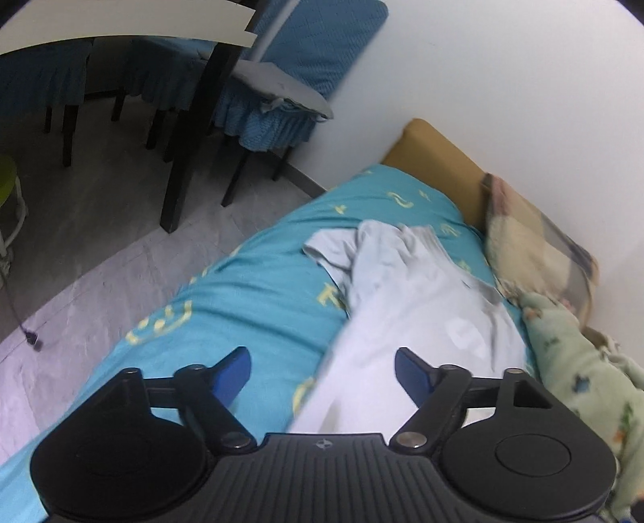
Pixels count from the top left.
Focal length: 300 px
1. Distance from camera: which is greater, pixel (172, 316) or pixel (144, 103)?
pixel (144, 103)
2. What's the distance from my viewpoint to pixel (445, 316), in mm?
443mm
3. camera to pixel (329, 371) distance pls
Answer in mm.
281mm
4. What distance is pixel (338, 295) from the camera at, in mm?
374mm
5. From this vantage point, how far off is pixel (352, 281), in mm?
387mm
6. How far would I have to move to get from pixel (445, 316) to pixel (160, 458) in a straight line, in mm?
455mm
